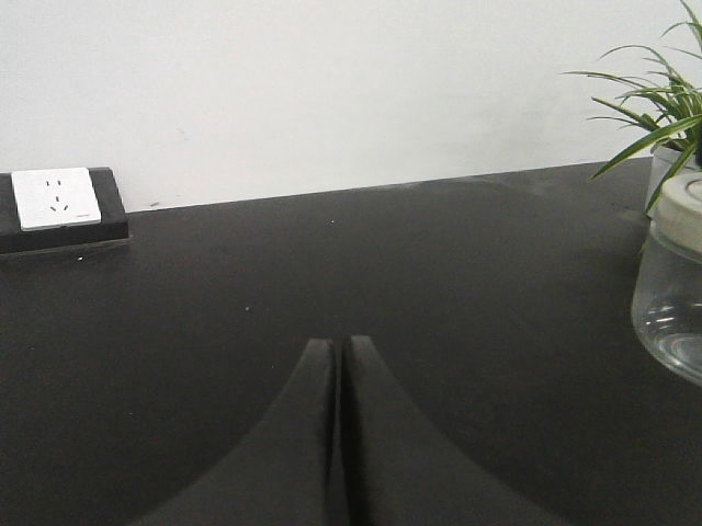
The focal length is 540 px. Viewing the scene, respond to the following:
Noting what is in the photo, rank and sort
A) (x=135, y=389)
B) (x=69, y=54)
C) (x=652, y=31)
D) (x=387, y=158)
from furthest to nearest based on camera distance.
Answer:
(x=652, y=31), (x=387, y=158), (x=69, y=54), (x=135, y=389)

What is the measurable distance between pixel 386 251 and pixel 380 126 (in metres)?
0.315

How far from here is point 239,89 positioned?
78.3cm

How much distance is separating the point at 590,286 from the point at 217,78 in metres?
0.571

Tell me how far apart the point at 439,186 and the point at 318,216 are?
1.036 ft

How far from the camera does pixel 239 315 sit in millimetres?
540

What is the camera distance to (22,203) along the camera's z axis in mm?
632

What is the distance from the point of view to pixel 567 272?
2.355ft

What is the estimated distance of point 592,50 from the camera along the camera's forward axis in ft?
3.923

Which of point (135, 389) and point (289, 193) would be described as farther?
point (289, 193)

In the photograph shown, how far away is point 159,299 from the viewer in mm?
555

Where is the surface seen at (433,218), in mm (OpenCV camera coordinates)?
(153, -34, 864)

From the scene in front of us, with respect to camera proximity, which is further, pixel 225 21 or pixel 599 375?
pixel 225 21

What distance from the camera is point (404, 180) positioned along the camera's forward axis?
3.401ft

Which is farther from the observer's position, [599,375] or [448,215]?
[448,215]

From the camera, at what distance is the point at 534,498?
36.4 cm

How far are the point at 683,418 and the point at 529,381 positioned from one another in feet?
0.419

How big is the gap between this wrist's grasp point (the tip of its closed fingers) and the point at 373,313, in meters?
0.451

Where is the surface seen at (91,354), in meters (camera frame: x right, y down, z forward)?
(-0.209, 0.098, 0.460)

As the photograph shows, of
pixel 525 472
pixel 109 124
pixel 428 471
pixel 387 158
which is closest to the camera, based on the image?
pixel 428 471

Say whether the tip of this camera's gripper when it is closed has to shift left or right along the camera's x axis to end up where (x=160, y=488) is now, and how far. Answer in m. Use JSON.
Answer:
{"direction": "left", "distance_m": 0.112}

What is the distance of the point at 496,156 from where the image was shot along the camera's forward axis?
3.820ft

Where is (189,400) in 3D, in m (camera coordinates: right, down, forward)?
(-0.115, 0.125, 0.418)

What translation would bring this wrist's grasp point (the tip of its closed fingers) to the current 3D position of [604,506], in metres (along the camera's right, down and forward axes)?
(0.178, 0.150, 0.243)

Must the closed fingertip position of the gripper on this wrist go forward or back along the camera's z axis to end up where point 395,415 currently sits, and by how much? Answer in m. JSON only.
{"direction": "back", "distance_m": 0.037}

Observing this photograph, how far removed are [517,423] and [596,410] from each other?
79 millimetres
